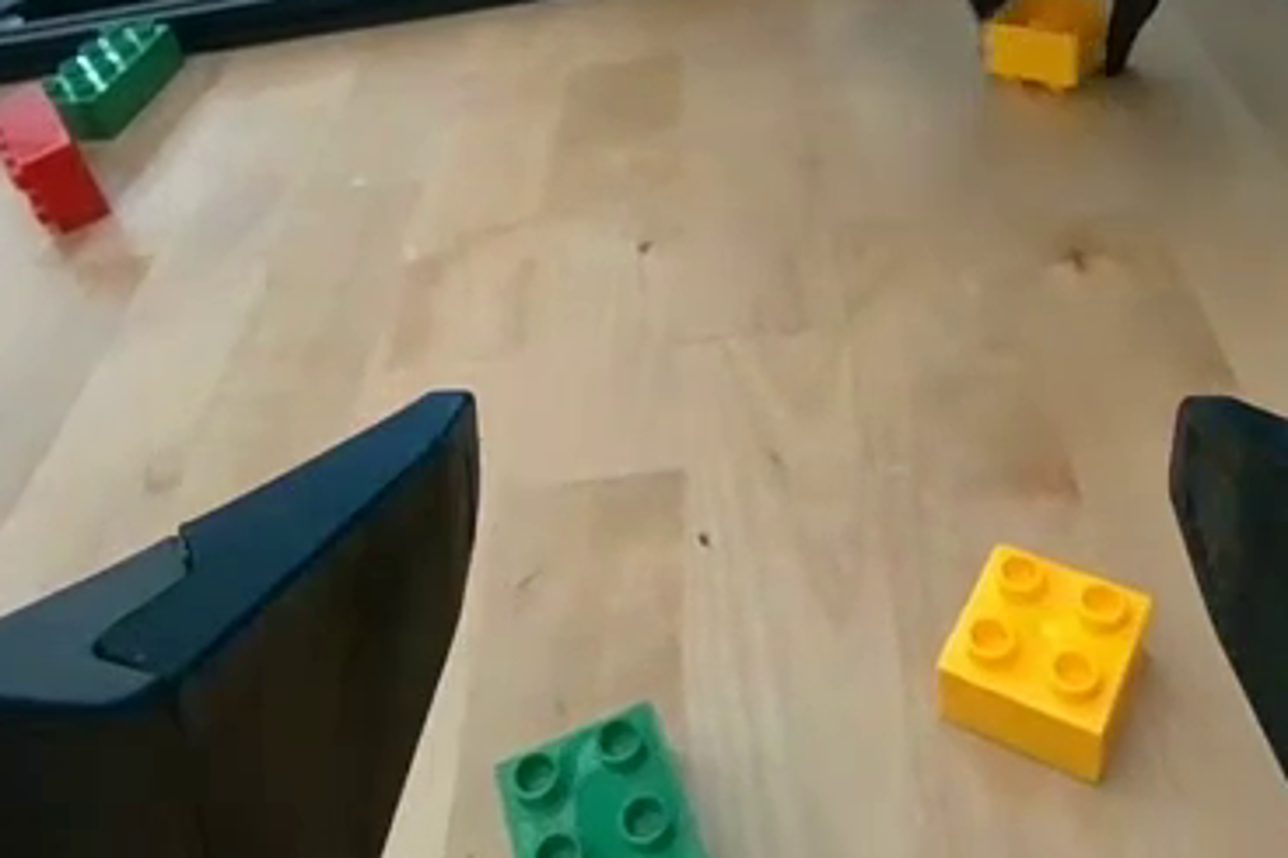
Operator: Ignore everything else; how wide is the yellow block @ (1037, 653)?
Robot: My estimate is 3.3 cm.
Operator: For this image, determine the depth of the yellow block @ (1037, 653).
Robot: It's roughly 21.3 cm from the lens.
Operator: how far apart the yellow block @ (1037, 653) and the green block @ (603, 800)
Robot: The distance is about 8.5 cm.
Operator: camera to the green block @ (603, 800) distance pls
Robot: 20.3 cm, roughly.
